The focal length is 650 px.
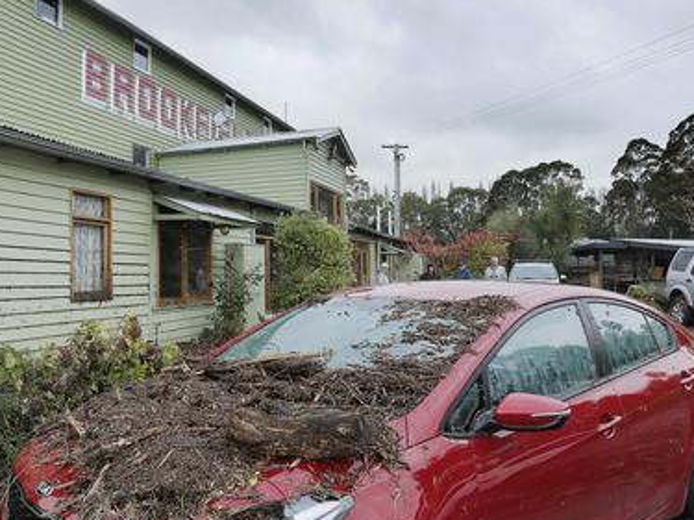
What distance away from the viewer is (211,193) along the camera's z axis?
11758 mm

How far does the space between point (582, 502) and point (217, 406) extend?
5.15ft

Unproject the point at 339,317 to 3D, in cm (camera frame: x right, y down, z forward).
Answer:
(-5, 30, 338)

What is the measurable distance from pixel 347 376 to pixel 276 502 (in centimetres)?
89

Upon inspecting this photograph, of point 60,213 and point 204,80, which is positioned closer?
point 60,213

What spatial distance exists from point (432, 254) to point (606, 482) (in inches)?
1265

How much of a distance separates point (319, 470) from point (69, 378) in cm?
406

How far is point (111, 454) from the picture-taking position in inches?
84.4

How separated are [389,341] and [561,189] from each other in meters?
45.7

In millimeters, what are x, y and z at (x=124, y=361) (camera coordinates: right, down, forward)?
(-2093, 959, 5875)

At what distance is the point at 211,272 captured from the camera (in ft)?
40.5

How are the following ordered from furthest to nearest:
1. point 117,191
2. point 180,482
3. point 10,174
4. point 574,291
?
point 117,191, point 10,174, point 574,291, point 180,482

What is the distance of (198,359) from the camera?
10.8 ft

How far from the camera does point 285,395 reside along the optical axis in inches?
101

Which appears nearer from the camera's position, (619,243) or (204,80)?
(204,80)

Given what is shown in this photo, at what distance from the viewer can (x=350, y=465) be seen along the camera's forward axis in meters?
2.04

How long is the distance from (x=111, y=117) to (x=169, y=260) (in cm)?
676

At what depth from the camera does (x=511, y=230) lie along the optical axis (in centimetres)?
4388

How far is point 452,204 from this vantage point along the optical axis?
230 ft

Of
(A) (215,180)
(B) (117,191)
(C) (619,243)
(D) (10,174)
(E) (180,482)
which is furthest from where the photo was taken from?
(C) (619,243)

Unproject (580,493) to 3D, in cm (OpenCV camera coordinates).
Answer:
(95, 97, 283)

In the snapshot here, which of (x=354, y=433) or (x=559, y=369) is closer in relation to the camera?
(x=354, y=433)

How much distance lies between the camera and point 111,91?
16.1 m
